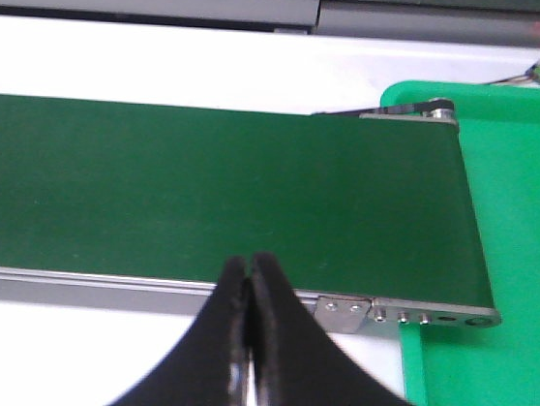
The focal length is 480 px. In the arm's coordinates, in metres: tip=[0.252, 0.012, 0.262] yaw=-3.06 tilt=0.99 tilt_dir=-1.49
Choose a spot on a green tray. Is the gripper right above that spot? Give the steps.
Green tray: at (512, 251)
Where the gripper would land: below the image
Error right in the image ~ 0.207 m
Error up in the image ~ 0.130 m
Image right, in the arm's axes = (cos(yaw), sin(yaw)) = (cos(-3.06), sin(-3.06)) = (-0.997, -0.082)
Image up, in the arm's axes = (-sin(yaw), cos(yaw)) = (0.082, -0.997)
Move = error right * image right + error up * image up = 0.207 * (-0.997, -0.082) + 0.130 * (0.082, -0.997) = (-0.196, -0.147) m
Target = tip + move = (0.252, 0.012) + (-0.196, -0.147) = (0.056, -0.135) m
Length of the move = sqrt((-0.196)**2 + (-0.147)**2) = 0.245 m
Lined up (within 0.02 m)? 0.245 >= 0.02, so no
